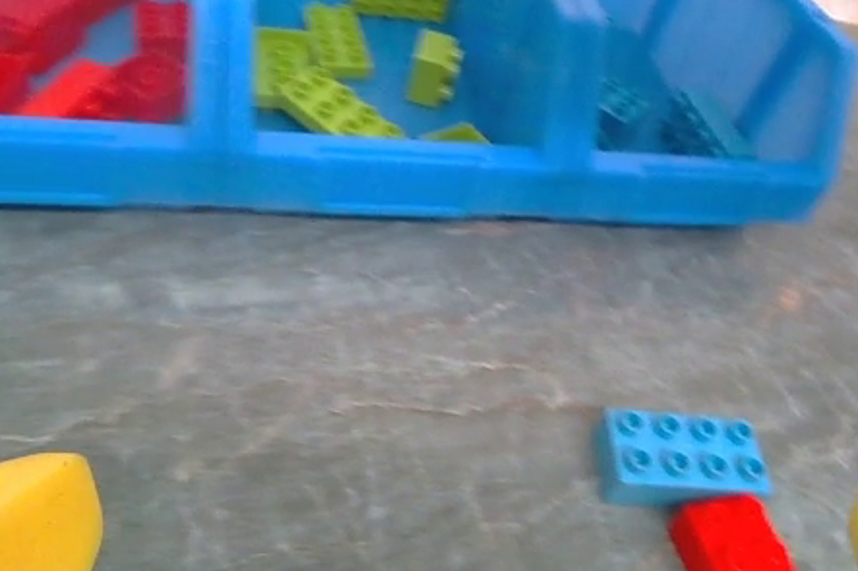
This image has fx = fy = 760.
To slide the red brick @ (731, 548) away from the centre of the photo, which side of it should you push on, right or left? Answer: left
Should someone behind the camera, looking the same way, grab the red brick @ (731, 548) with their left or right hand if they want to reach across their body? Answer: left
